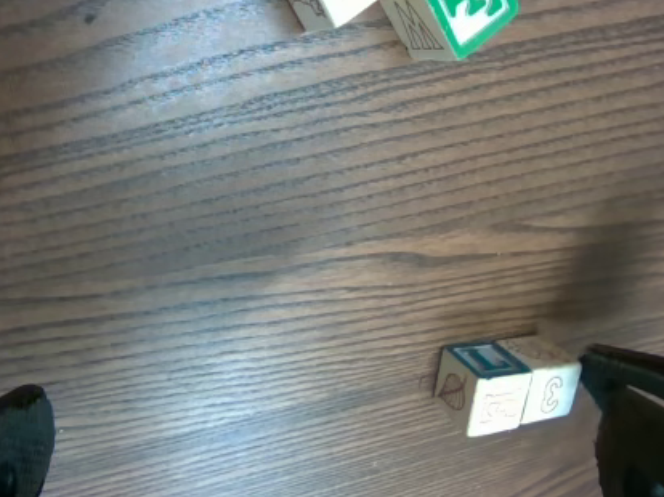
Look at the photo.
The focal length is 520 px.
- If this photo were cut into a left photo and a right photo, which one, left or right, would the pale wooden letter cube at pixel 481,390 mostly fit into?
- right
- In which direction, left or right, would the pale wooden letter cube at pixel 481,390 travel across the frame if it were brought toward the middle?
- left
